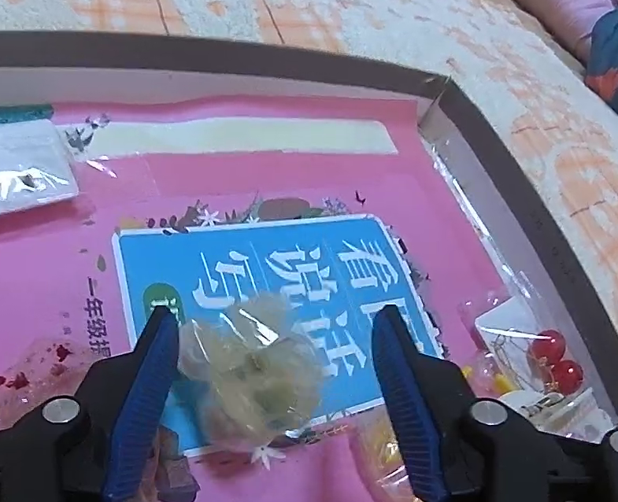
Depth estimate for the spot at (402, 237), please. Looks like 22.9 cm.
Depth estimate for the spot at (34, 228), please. Looks like 15.2 cm.
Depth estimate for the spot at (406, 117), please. Looks like 28.3 cm.
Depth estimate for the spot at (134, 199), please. Looks like 17.8 cm.
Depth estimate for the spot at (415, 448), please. Looks like 8.2 cm.
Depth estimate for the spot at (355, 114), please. Looks like 26.3 cm.
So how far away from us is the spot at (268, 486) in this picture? It's about 13.9 cm away.
